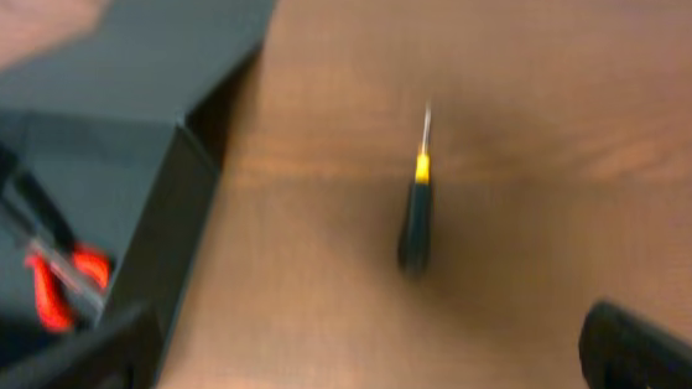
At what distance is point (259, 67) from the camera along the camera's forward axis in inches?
15.39

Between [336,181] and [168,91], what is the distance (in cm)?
14.6

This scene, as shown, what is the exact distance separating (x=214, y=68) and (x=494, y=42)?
26.1cm

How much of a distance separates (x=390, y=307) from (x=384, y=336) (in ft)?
0.07

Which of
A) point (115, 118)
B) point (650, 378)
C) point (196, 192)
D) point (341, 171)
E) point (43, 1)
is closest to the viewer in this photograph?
point (650, 378)

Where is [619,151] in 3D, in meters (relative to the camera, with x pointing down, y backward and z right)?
(-0.035, -0.328, 0.226)

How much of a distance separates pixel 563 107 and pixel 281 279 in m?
0.28

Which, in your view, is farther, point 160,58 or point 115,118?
point 160,58

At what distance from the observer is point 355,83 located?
375mm

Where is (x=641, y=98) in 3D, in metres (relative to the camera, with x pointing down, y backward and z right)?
(-0.084, -0.347, 0.259)

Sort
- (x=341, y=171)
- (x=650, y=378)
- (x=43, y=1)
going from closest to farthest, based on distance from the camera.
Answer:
(x=650, y=378)
(x=341, y=171)
(x=43, y=1)

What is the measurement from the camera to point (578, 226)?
30.6 cm

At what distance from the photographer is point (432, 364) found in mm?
275

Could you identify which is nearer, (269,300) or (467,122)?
(269,300)

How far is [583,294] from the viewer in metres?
0.29

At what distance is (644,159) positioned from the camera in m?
0.32

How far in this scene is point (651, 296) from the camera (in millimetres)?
282

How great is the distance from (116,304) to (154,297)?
0.116 feet

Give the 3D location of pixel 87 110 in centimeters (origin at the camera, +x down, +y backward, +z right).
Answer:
(-5.8, -27.9, -18.1)

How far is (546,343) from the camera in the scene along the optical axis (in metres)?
0.28

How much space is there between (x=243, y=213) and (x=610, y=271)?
0.28 meters

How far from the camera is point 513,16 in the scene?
0.40 m

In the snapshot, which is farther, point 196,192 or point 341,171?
point 341,171
